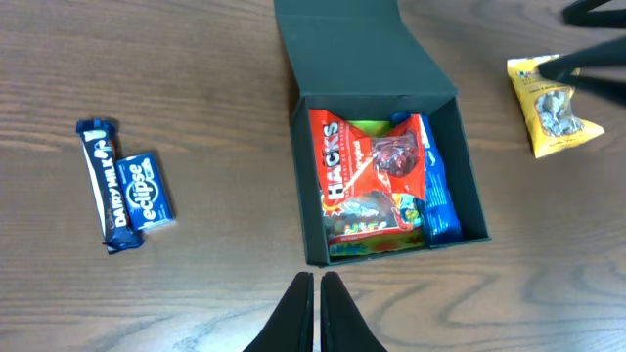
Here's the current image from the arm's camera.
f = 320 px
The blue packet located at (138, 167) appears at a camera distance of 338 mm.
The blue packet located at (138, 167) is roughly 38 mm across.
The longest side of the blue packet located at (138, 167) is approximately 80 mm.
